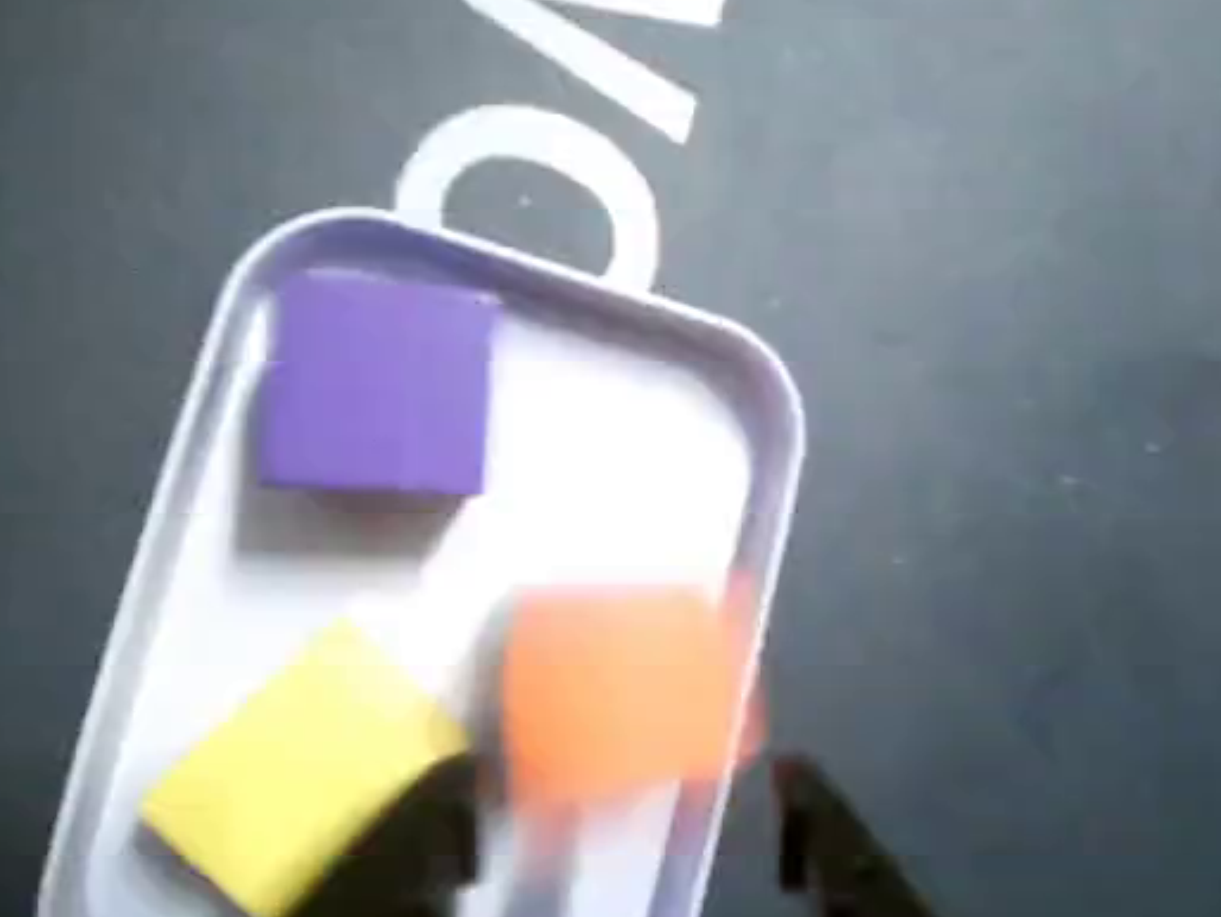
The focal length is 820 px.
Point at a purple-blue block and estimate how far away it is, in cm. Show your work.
Pixel: (376, 383)
Edge pixels: (266, 374), (488, 394)
Size in the image = √((488 − 266)² + (394 − 374)²) = 223 px
Actual size ≈ 2.3 cm
Distance = focal length × actual size / size in the image = 820 × 2.3 / 223 = 8.5 cm
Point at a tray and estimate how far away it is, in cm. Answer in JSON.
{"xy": [592, 438], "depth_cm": 11.3}
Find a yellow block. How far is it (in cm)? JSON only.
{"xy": [288, 792], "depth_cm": 9.6}
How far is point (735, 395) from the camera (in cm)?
11.9
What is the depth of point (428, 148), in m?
0.106
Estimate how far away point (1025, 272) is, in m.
0.133
